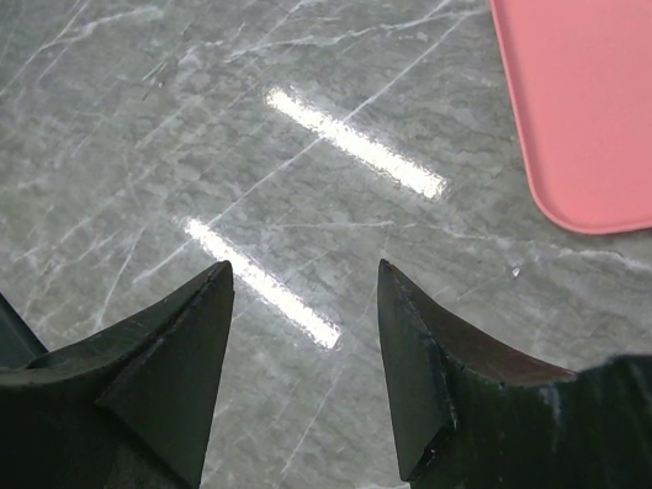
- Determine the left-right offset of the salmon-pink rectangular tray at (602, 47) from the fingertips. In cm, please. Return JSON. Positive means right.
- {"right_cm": 17.6}
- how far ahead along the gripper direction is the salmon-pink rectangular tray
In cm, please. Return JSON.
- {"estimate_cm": 18.6}
